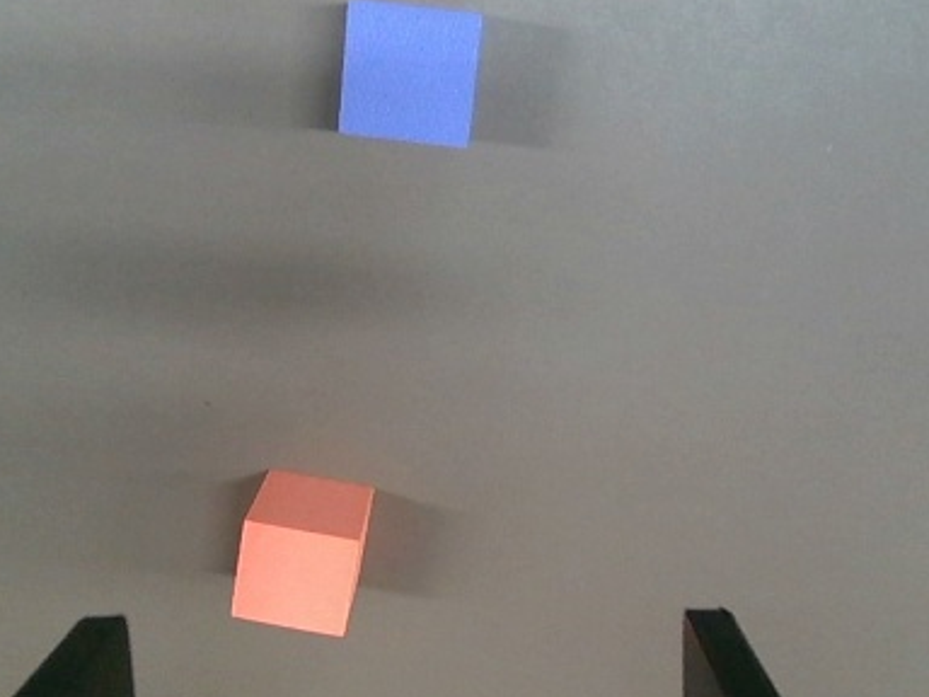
Using screen coordinates where y increases downward, is the dy needed to move a cursor from the orange block at (306, 526) to the blue block at (412, 59) negative or positive? Answer in JSON.
=> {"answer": "negative"}
Which side of the gripper, right or left, faces away from the orange block at (306, 526) in the camera image? Answer in JSON.
=> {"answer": "right"}
In photo terms, if a rope tied to the orange block at (306, 526) is pulled rightwards, does the orange block at (306, 526) move away from the centre or toward the centre? Answer in JSON.
=> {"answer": "toward the centre"}
